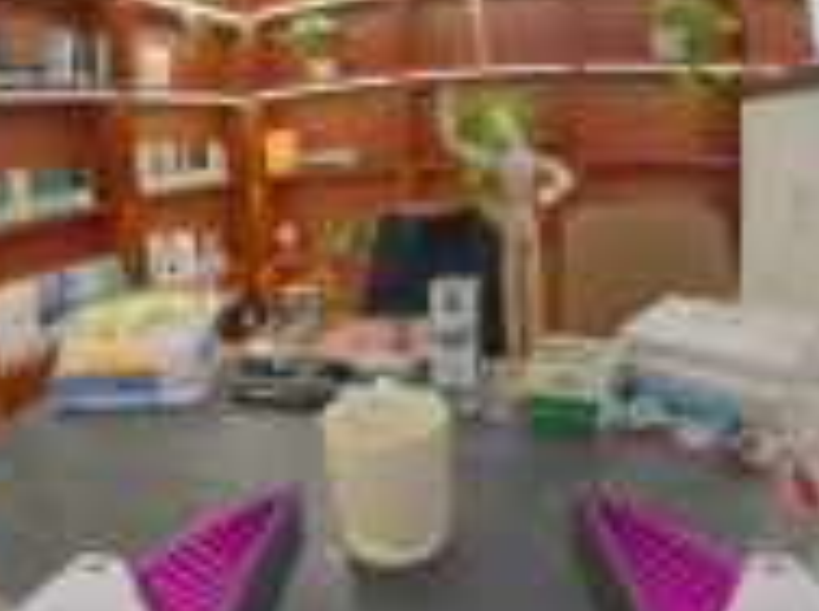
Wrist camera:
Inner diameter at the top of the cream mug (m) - 0.08 m
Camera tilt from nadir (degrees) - 74°
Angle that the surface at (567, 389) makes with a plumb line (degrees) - 1°
